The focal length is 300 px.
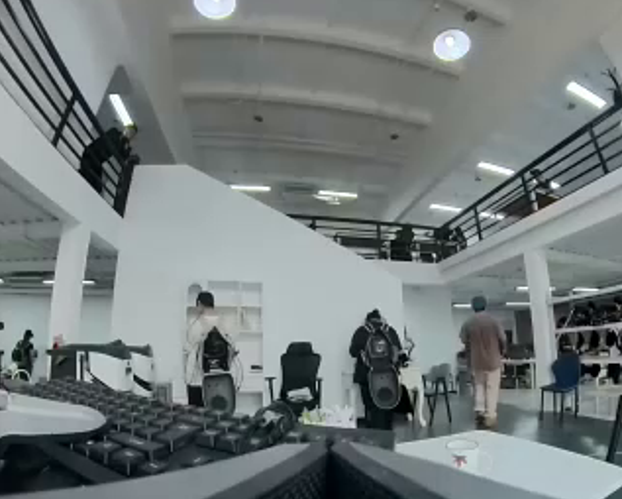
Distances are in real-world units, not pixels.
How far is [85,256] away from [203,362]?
1652mm

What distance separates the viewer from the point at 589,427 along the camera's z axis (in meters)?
1.99

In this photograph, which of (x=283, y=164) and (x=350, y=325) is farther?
(x=283, y=164)

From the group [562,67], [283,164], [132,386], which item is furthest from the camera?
[283,164]

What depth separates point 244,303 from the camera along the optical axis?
3.38 m

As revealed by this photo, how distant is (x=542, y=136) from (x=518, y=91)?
1301mm

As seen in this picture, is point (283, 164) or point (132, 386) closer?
point (132, 386)

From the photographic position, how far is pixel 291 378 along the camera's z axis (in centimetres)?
313.0

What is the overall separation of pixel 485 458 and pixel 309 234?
3.37 meters

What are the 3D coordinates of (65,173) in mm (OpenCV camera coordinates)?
(-2266, -770, 2364)

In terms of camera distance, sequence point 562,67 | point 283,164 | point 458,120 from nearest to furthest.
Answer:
point 562,67, point 458,120, point 283,164

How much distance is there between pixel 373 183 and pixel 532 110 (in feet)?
13.37

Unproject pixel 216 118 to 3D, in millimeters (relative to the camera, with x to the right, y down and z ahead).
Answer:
(-1896, -2658, 5803)

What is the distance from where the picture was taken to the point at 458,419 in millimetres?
3072

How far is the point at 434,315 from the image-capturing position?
522.4 cm

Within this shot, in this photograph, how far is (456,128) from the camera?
5.30 m

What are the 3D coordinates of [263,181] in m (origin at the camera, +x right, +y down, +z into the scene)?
(-1.187, -1.719, 7.514)

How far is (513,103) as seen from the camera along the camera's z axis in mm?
4078

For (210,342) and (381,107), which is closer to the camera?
(210,342)

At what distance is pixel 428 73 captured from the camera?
4.86 meters

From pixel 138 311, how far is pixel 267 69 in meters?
4.48

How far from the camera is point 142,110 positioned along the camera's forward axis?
4249 mm

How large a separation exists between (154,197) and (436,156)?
5.26 metres
